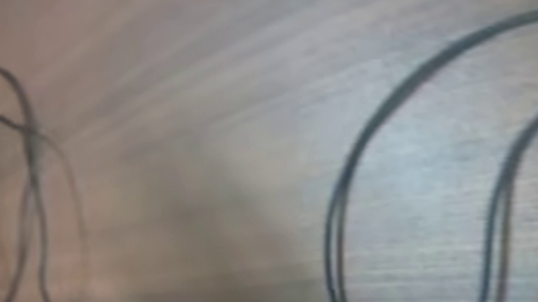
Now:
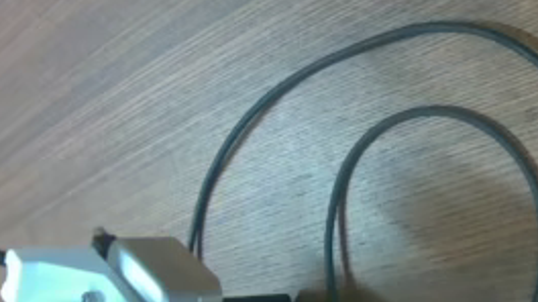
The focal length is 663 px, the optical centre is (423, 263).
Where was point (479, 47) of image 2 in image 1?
out of view
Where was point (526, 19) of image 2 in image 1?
out of view
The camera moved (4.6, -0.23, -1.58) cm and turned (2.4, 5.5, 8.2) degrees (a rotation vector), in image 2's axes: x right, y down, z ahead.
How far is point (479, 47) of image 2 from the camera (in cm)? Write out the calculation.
Same point in image 1: out of view, so can't triangulate
Estimated depth: about 27.4 cm
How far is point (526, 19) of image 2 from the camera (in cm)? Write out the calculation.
Same point in image 1: out of view, so can't triangulate
Estimated depth: about 26.2 cm
